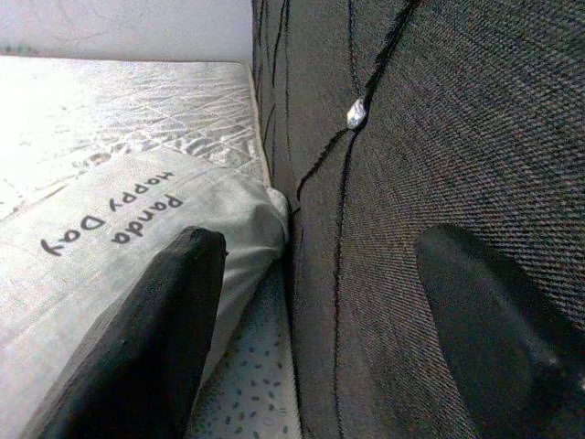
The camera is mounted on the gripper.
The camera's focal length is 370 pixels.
Prompt: Say which is nearer to the lens: the dark headboard at (440, 137) or the point at (217, 422).
Response: The dark headboard at (440, 137).

Prompt: How much farther into the scene does the pillow at (120, 246) lie than the point at (477, 329)?
Response: 26.5 centimetres.

Prompt: If I'm looking through this camera, how far away is the point at (306, 40)?
Response: 32.5 centimetres.

Prompt: The point at (97, 132) is how far from the camera?
Response: 82.1 centimetres.

Prompt: Is the point at (494, 227) less than 5 centimetres from the camera? Answer yes or no.
Response: No.

Prompt: Judge whether the point at (352, 208) lies more than 45 centimetres away from the camera. Answer yes or no.
Response: No.

Prompt: Would the point at (454, 58) be more than 20 centimetres from the camera in this shot? Answer yes or no.
Response: No.

Prompt: What is the direct line distance between the pillow at (120, 246) and the dark headboard at (440, 137)?
Response: 30.9 centimetres.

